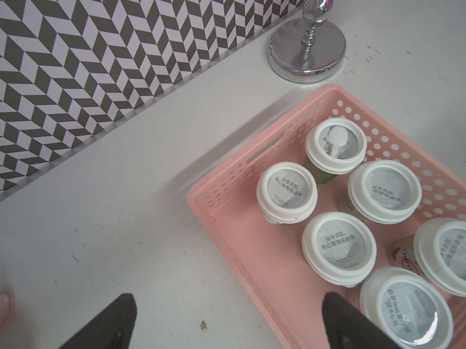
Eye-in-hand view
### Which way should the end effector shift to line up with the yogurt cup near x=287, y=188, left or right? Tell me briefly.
Right, I think.

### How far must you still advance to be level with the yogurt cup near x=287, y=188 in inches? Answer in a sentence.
The yogurt cup near x=287, y=188 is 6.0 in ahead.

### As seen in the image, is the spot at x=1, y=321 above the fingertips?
No.

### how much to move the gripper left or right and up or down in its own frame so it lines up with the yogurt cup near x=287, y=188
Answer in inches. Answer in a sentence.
Shift 3.5 in to the right and 1.0 in down.

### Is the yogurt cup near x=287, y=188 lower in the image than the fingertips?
No.

